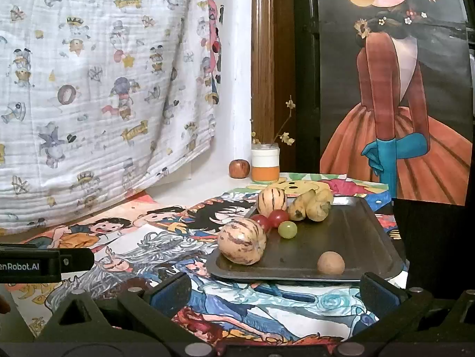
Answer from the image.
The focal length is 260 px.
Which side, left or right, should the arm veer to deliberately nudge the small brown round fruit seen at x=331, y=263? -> right
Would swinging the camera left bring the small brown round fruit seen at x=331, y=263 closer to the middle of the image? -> no
